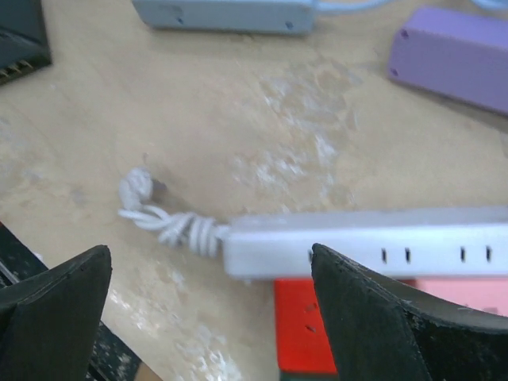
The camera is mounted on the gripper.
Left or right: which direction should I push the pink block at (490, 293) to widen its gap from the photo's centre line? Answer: right
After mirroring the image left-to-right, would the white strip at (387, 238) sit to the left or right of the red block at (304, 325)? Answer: left
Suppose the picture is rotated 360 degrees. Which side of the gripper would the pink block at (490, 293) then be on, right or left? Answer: right
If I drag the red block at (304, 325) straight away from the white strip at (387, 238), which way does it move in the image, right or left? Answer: left
